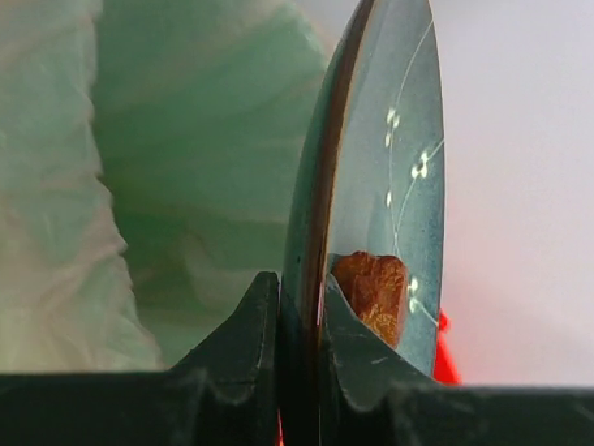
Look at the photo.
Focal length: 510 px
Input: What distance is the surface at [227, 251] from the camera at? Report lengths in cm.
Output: 38.5
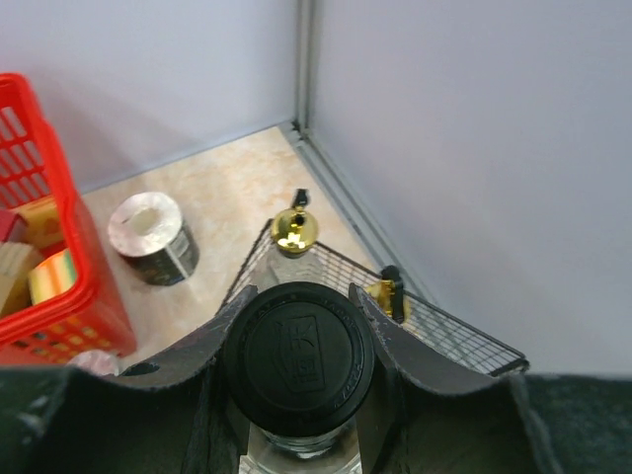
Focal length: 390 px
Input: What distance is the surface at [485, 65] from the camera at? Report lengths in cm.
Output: 37.5
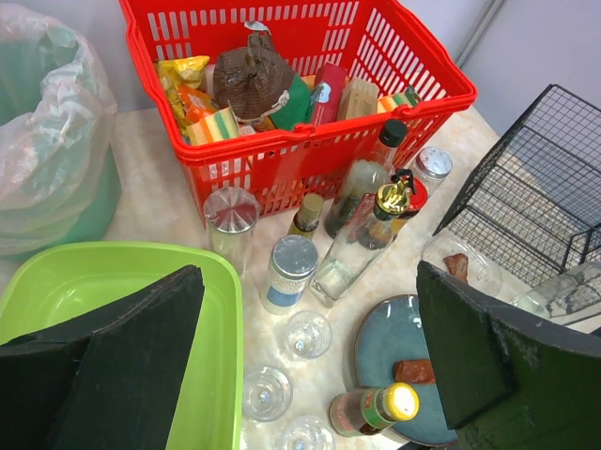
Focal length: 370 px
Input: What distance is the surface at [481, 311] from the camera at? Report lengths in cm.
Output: 9.3
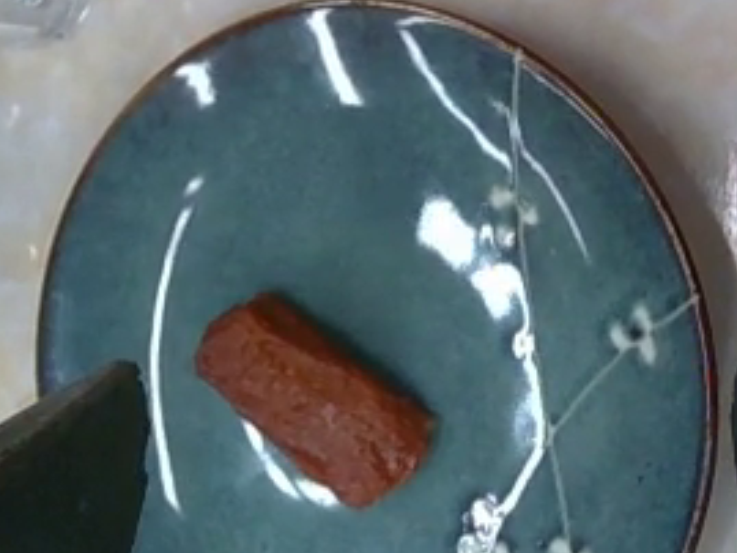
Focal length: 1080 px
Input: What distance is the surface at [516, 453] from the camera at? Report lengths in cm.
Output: 29.1
